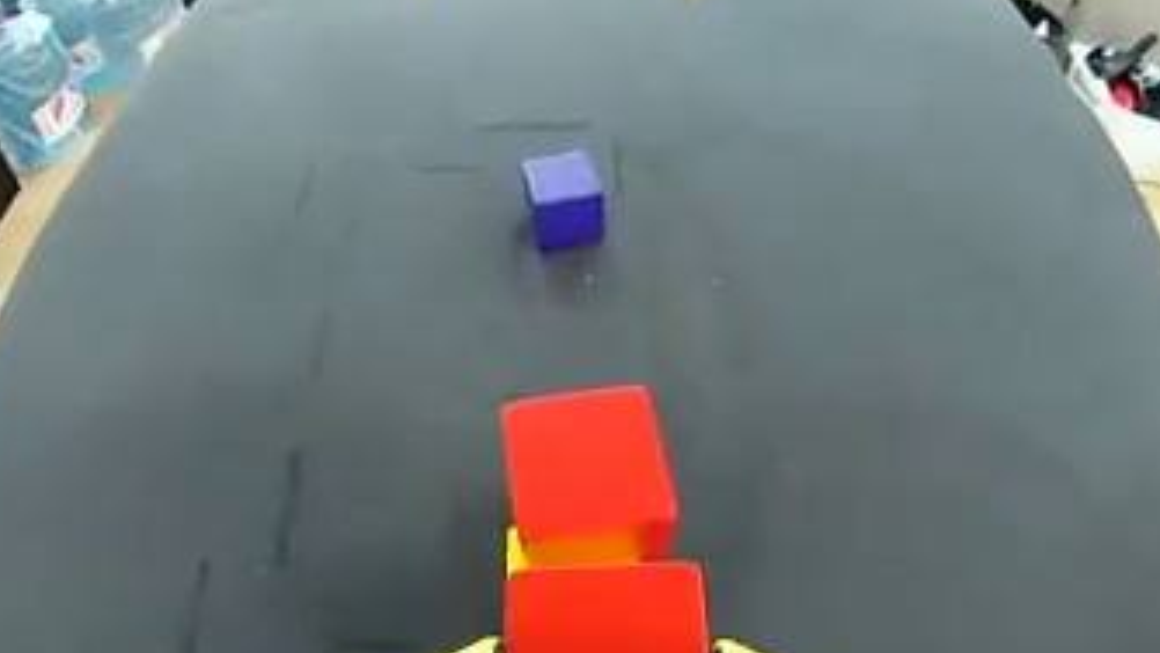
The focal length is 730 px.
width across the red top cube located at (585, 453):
3.1 centimetres
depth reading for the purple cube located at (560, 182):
30.9 centimetres
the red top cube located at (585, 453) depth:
14.1 centimetres
